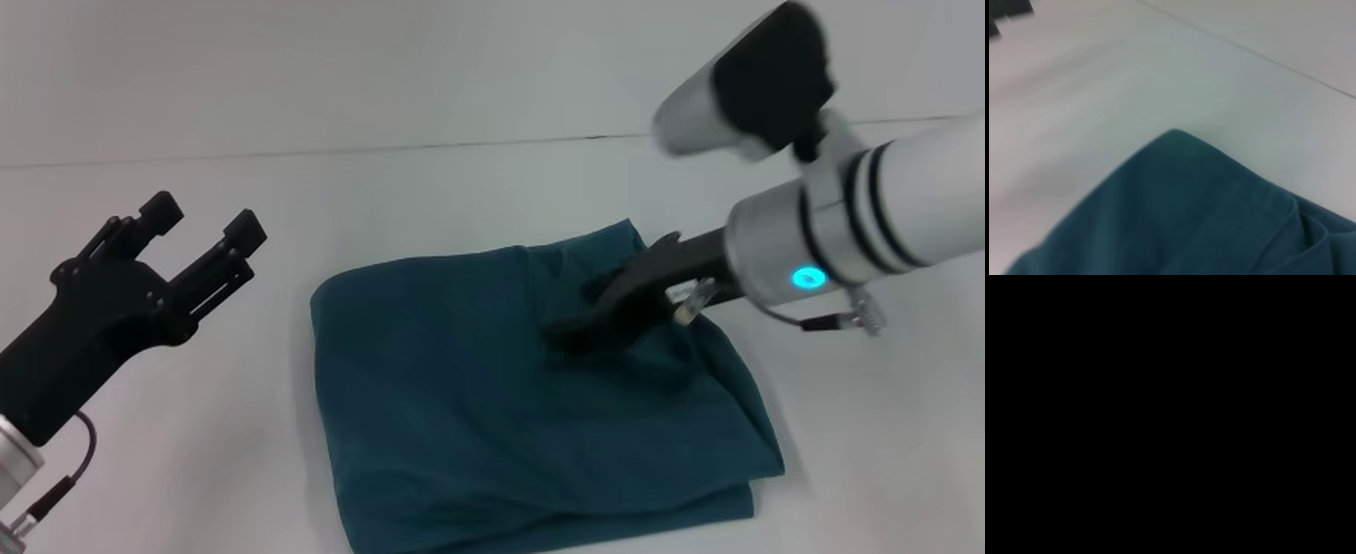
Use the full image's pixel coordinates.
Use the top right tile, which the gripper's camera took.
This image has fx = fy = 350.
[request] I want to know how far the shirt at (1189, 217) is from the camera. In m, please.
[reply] About 0.266 metres
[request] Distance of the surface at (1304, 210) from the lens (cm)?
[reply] About 26.6 centimetres
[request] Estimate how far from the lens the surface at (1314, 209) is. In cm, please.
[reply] About 26.5 centimetres
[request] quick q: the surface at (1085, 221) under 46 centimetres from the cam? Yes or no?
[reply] Yes
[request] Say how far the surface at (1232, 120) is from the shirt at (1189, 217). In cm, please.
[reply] About 13.5 centimetres
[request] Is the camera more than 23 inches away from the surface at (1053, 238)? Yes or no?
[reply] No
